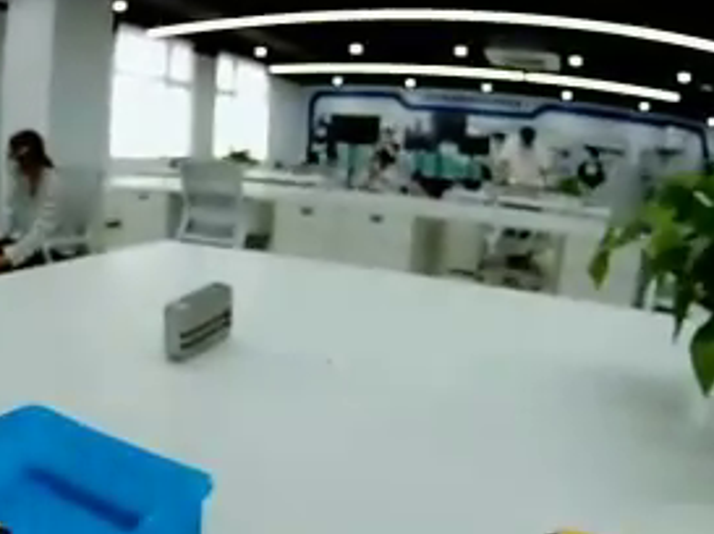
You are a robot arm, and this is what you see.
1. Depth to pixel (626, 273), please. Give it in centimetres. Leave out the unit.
243.1
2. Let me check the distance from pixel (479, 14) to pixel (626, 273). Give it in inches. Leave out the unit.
120.7
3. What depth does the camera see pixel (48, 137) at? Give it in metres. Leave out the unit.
3.507
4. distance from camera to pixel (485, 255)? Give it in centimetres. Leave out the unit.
448.0
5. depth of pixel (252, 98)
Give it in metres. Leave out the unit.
5.352
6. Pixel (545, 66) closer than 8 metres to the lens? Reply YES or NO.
YES.
